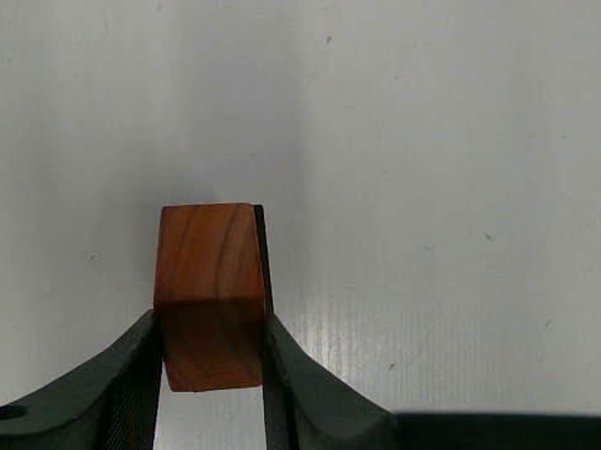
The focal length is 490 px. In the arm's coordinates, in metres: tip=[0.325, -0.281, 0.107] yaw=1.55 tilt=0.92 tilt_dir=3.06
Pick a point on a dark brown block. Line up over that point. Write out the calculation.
Dark brown block: pixel (210, 285)
Going straight down, the gripper lands at: (212, 322)
Error right in the picture ~ -0.001 m
Error up in the picture ~ 0.012 m
Picture right, in the arm's axes = (cos(yaw), sin(yaw)) = (cos(1.55), sin(1.55)) = (0.021, 1.000)
Picture up, in the arm's axes = (-sin(yaw), cos(yaw)) = (-1.000, 0.021)
Move = error right * picture right + error up * picture up = -0.001 * (0.021, 1.000) + 0.012 * (-1.000, 0.021) = (-0.012, -0.001) m
Goal = tip + move = (0.325, -0.281) + (-0.012, -0.001) = (0.313, -0.282) m
Length of the move = sqrt((-0.012)**2 + (-0.001)**2) = 0.012 m
Lined up to begin with (within 0.02 m)? 0.012 < 0.02, so yes
